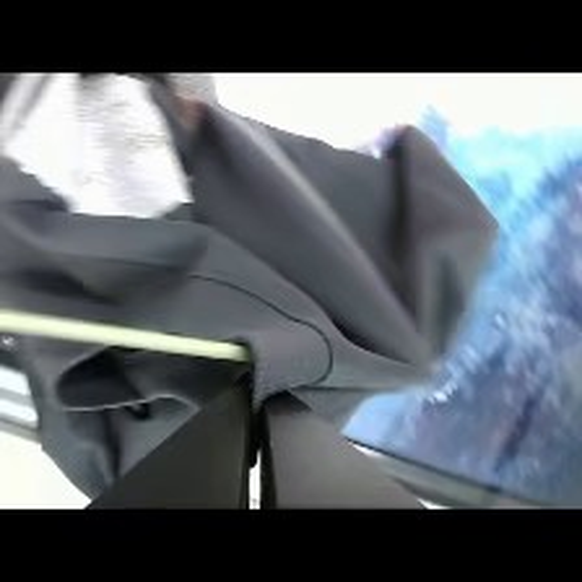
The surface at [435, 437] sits 44.3 centimeters from the camera.
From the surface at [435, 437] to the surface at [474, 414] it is 3.3 centimeters.
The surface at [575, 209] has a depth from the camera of 40.1 centimeters.
